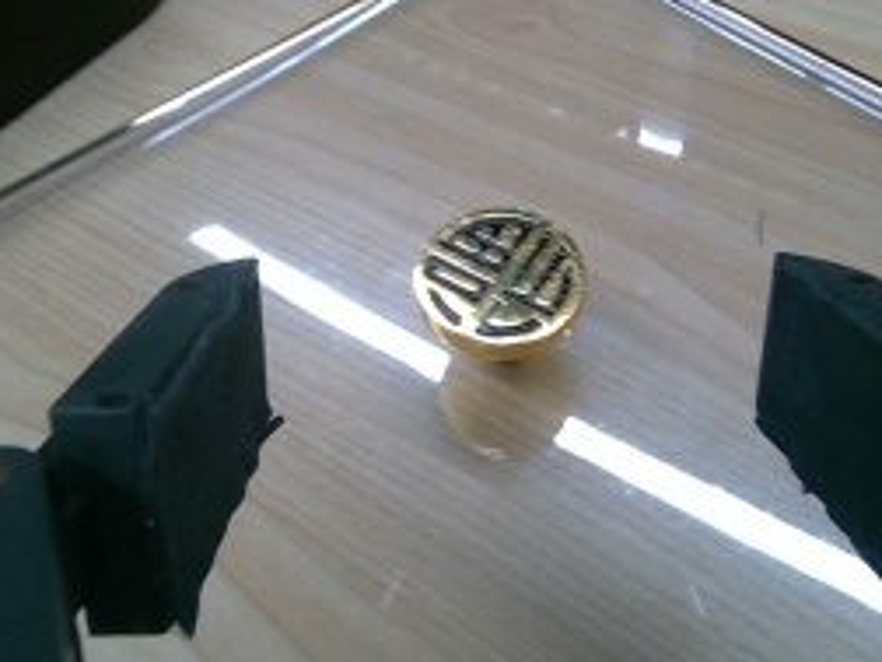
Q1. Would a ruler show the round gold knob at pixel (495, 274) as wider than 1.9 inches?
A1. No

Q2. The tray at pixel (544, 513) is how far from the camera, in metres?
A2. 0.148 metres

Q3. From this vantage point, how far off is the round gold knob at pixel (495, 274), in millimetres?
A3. 151 millimetres

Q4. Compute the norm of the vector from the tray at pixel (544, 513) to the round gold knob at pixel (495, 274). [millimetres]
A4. 48 millimetres

